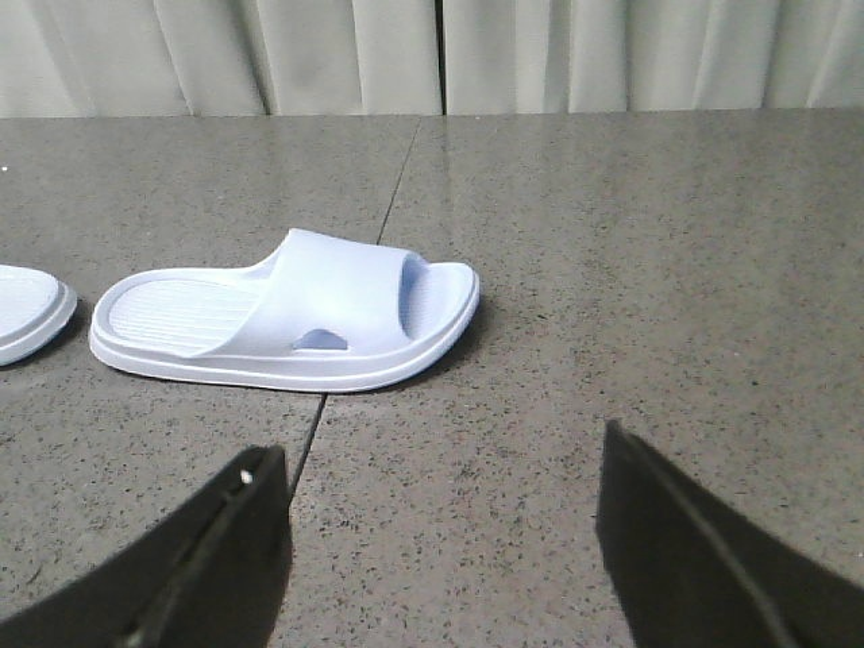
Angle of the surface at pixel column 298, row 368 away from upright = 12 deg
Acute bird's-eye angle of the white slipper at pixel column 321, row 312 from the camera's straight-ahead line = 88 deg
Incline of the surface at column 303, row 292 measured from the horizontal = 26 deg
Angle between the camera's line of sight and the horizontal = 38 deg
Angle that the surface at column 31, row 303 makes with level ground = 7 deg
